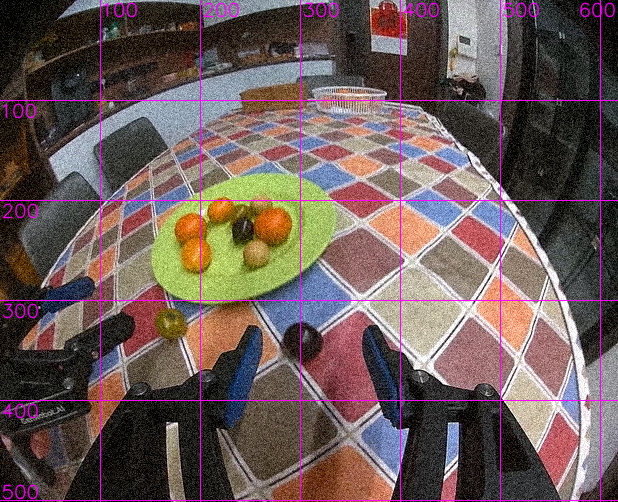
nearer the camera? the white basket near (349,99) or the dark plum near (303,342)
the dark plum
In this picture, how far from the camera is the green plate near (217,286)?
20.0 centimeters
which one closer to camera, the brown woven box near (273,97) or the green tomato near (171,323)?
the green tomato
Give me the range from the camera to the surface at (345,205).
29.3 centimeters
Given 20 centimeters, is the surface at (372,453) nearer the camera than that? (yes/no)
yes
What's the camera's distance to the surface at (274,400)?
14.8 centimeters
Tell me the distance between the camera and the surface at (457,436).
11.5 centimeters
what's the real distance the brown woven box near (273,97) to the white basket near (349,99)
32.9 centimeters
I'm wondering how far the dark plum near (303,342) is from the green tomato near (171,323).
11.2 centimeters
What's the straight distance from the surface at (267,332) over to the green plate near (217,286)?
6.2 centimeters
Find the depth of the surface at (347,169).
36.3 centimeters
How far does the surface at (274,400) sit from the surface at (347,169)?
34.2 centimeters
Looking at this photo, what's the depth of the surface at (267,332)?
18.5 centimeters
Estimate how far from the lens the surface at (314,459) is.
11.9 centimeters
